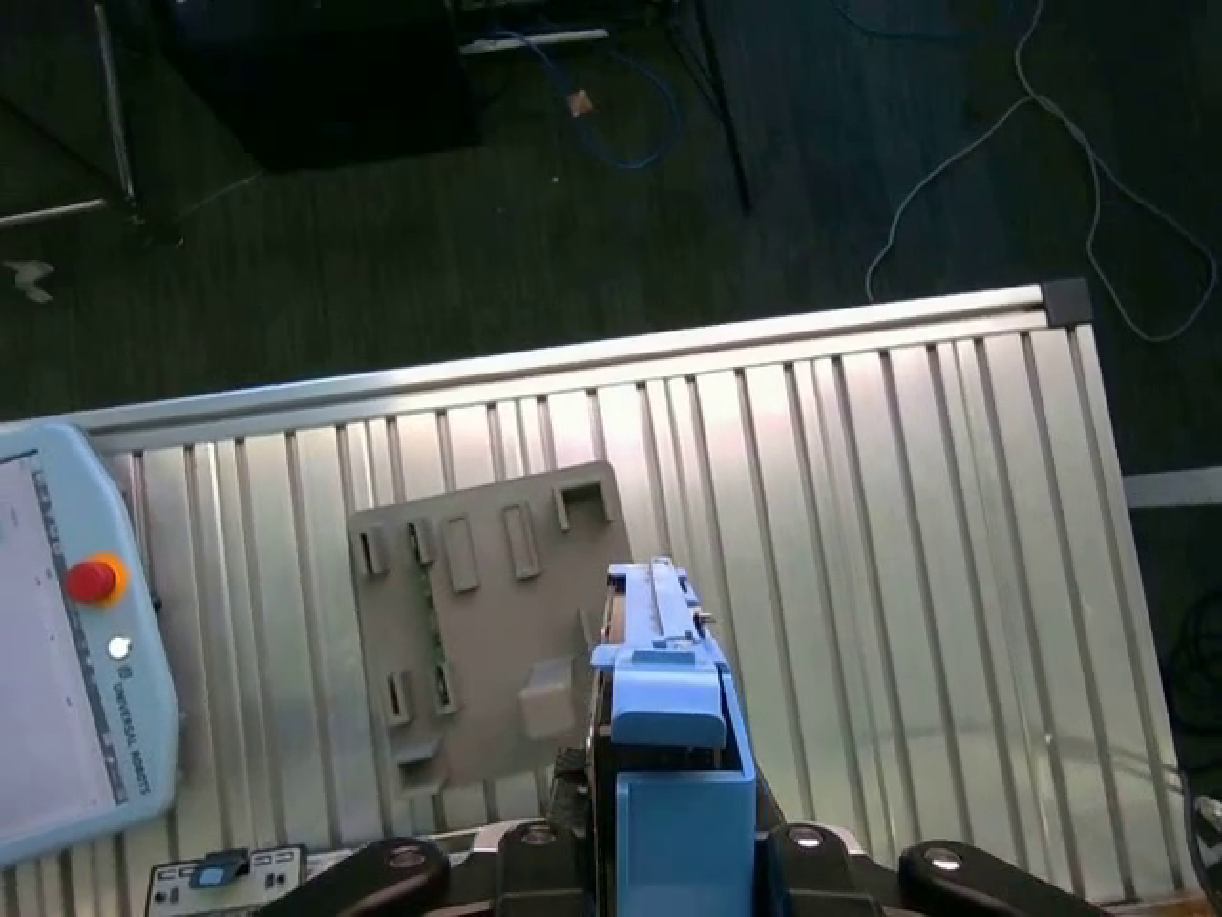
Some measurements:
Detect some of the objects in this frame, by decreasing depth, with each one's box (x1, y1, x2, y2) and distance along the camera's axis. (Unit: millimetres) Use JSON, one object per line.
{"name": "blue cable", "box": [491, 31, 684, 172], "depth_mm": 1497}
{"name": "black box", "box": [155, 0, 479, 172], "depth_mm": 1209}
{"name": "gray plastic tray", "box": [349, 462, 630, 795], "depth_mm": 570}

